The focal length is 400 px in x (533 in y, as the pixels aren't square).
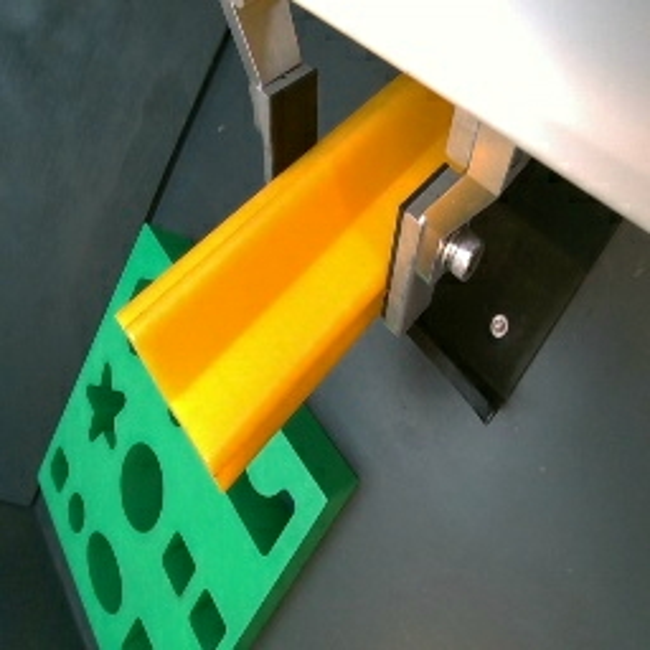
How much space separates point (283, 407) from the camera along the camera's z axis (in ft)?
0.432

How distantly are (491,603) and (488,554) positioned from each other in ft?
0.069

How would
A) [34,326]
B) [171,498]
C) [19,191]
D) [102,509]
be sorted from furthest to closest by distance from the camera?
[34,326], [19,191], [102,509], [171,498]

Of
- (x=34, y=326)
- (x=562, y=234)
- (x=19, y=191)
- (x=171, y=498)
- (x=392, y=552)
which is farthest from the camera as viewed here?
(x=34, y=326)

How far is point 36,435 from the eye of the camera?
0.446 metres

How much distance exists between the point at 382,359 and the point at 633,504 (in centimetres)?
15.1

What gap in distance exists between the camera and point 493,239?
24.2 centimetres

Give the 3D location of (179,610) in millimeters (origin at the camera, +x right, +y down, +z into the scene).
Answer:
(-102, 157, 291)

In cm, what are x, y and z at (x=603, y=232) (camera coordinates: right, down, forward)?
(14.8, -3.7, 20.4)

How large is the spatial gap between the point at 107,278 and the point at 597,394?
16.64 inches

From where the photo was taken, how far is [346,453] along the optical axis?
28.9 centimetres

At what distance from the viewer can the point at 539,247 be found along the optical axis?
23.0cm

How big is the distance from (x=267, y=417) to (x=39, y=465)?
0.463 m

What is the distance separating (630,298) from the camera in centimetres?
21.4

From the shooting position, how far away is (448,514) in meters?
0.253

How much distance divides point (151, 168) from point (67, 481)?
234 millimetres

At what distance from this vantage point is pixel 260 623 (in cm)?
28.9

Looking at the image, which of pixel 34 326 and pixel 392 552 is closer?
pixel 392 552

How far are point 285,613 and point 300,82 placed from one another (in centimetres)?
28.3

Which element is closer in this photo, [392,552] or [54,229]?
[392,552]

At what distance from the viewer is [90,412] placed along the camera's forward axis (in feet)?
1.164

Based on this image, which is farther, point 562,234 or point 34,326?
point 34,326

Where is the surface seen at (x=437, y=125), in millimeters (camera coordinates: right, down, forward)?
(51, -64, 167)
